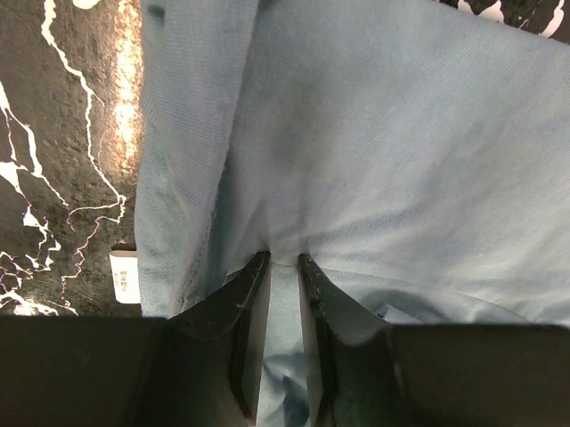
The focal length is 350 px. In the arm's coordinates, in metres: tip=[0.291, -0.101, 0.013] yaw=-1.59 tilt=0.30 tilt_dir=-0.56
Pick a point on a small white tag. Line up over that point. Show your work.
Small white tag: at (123, 260)
Spot straight below the gripper: (281, 261)
Offset right in the image ≈ -0.065 m
Offset up in the image ≈ 0.004 m
Image right, in the arm's axes = (cos(yaw), sin(yaw)) = (cos(-1.59), sin(-1.59)) = (-0.019, -1.000)
Image up, in the arm's axes = (-sin(yaw), cos(yaw)) = (1.000, -0.019)
Move = offset right * image right + offset up * image up = -0.065 * (-0.019, -1.000) + 0.004 * (1.000, -0.019) = (0.005, 0.065) m
Target = tip + move = (0.291, -0.101) + (0.005, 0.065) = (0.296, -0.036) m
Length of the move = sqrt(0.005^2 + 0.065^2) = 0.065 m
Lined up already (within 0.02 m)? 0.065 >= 0.02, so no
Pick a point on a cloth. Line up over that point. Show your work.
Cloth: at (383, 138)
Spot straight below the gripper: (281, 261)
Offset right in the image ≈ 0.033 m
Offset up in the image ≈ 0.057 m
Image right, in the arm's axes = (cos(yaw), sin(yaw)) = (cos(-1.59), sin(-1.59)) = (-0.019, -1.000)
Image up, in the arm's axes = (-sin(yaw), cos(yaw)) = (1.000, -0.019)
Move = offset right * image right + offset up * image up = 0.033 * (-0.019, -1.000) + 0.057 * (1.000, -0.019) = (0.056, -0.034) m
Target = tip + move = (0.291, -0.101) + (0.056, -0.034) = (0.347, -0.135) m
Length of the move = sqrt(0.056^2 + (-0.034)^2) = 0.066 m
Lined up already (within 0.02 m)? 0.066 >= 0.02, so no
